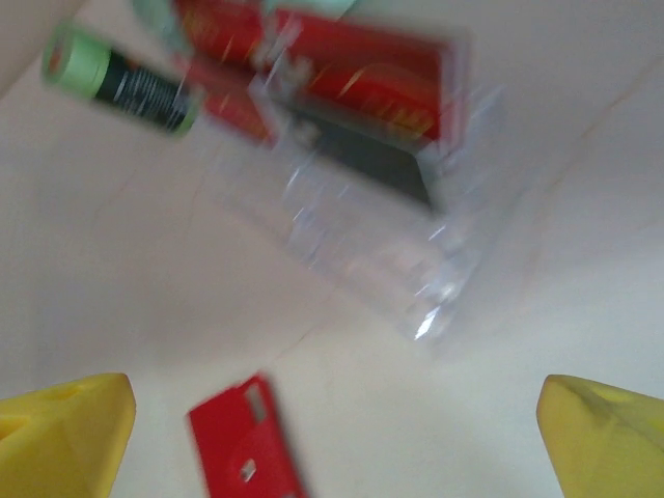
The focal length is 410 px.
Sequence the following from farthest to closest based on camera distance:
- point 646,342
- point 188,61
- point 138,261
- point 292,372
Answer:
1. point 138,261
2. point 292,372
3. point 188,61
4. point 646,342

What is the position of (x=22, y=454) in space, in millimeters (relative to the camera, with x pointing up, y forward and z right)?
(-32, 63, -48)

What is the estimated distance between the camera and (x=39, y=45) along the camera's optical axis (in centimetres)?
57.7

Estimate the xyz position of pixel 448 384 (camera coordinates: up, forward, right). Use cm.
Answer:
(-7.2, 21.7, 6.3)

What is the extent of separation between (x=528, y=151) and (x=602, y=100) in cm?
3.9

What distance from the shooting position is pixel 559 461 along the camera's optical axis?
8.7 cm

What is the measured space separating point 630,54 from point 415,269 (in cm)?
14.7

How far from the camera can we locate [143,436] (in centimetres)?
34.8

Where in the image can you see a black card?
(379, 167)

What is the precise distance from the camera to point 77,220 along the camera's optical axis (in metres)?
0.457

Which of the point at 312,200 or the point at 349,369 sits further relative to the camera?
the point at 312,200

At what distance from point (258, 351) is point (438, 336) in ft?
0.432

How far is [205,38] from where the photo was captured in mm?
223

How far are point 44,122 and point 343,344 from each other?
0.540m

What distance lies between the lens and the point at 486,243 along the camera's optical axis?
216mm

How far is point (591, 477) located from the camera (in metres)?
0.077

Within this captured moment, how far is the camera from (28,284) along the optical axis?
0.505 metres

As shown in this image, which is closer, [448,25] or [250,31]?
[250,31]
